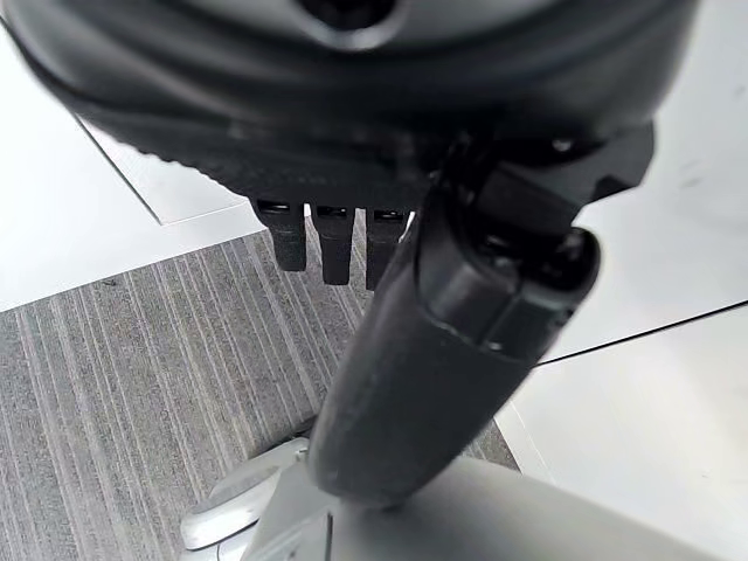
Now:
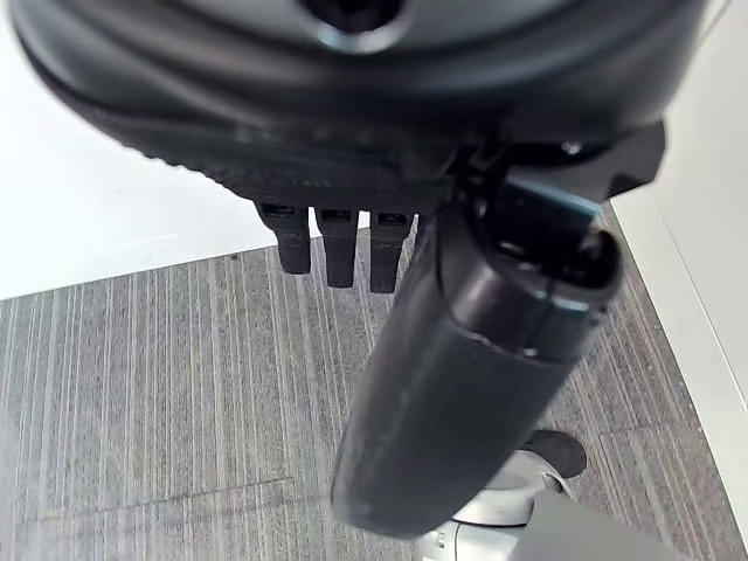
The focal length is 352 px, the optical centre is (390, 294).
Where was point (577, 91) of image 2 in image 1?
on the gripper
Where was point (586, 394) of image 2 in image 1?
hidden
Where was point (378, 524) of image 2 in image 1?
on the gripper
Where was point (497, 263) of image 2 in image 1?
on the gripper
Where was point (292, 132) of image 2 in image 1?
on the gripper
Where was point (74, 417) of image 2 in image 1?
out of view
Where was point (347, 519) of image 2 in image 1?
on the gripper
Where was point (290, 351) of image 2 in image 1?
[61, 429]
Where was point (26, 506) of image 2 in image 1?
out of view
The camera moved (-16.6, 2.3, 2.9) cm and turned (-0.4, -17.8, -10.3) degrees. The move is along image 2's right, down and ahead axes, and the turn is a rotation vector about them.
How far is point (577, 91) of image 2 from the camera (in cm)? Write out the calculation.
In image 1: it moves with the camera, so can't triangulate
Depth by eye: about 4.5 cm
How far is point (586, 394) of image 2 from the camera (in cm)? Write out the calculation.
In image 1: hidden, so can't triangulate
Depth by eye: about 54.3 cm
